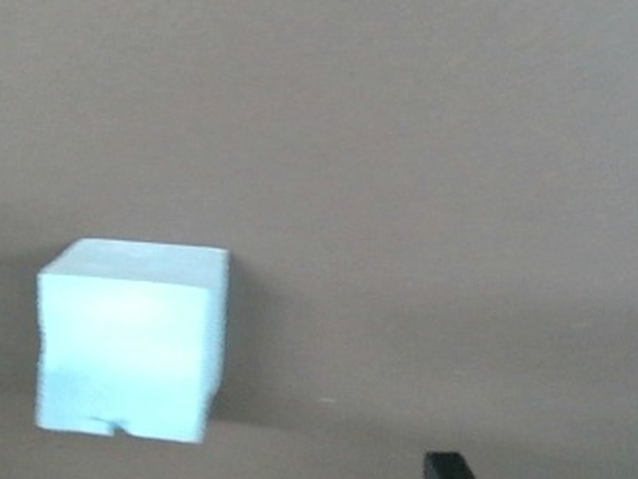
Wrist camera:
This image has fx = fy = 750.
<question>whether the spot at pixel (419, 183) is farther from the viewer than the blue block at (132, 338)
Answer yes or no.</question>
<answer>Yes</answer>
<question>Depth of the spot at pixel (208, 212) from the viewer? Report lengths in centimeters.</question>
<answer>~31.6 centimeters</answer>
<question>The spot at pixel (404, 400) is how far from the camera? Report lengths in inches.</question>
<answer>~13.4 inches</answer>
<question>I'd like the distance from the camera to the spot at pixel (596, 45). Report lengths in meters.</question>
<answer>~0.312 meters</answer>
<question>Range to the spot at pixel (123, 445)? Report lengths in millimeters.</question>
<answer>~336 millimeters</answer>
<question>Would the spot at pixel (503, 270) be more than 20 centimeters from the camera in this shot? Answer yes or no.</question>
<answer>Yes</answer>
